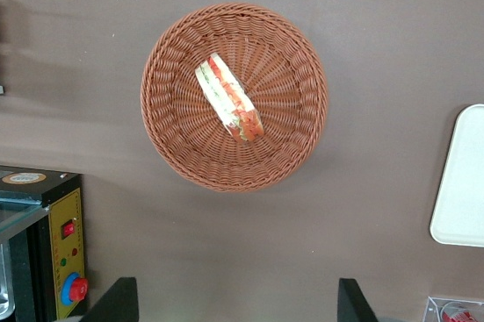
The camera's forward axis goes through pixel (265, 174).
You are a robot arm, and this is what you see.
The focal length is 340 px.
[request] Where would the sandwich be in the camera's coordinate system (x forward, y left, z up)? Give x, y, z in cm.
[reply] 48.4, 5.3, 10.6
